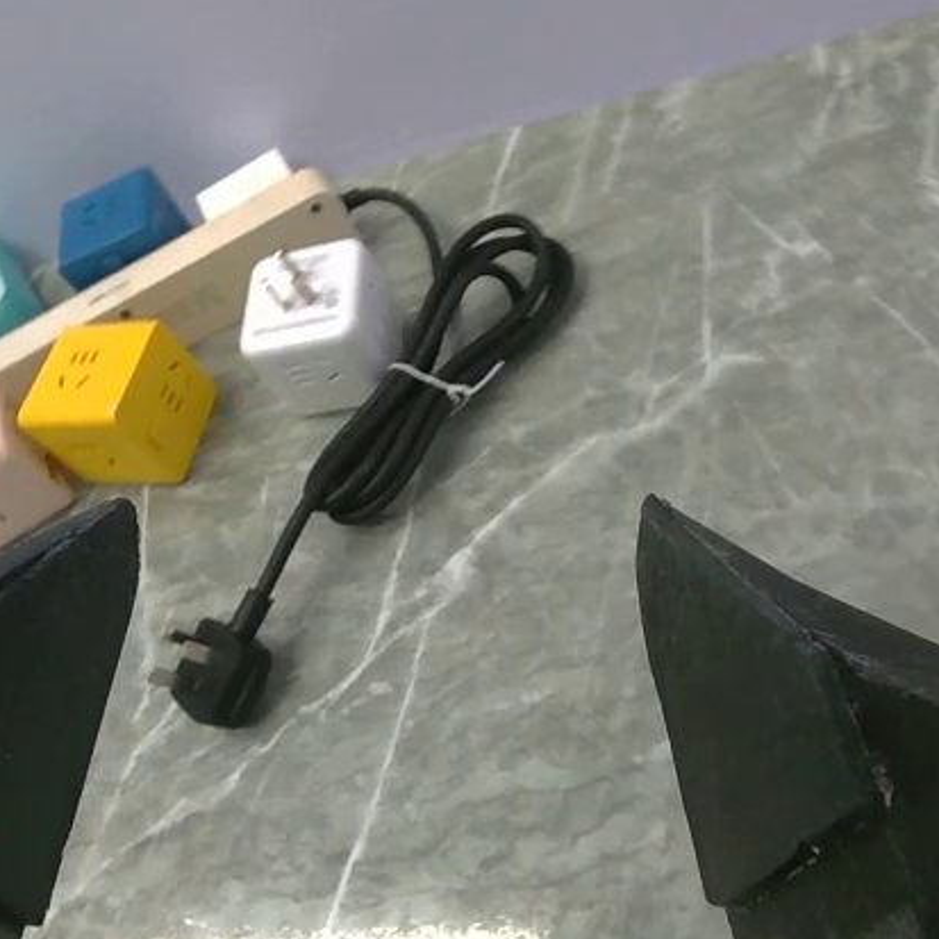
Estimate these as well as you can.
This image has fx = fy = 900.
### Point to the white cube socket, then give the depth in m. Answer 'not visible' if you can't see it.
(312, 323), 0.38 meters

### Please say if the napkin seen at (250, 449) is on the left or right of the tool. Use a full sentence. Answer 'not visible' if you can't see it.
not visible

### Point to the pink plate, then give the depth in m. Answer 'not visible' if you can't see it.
not visible

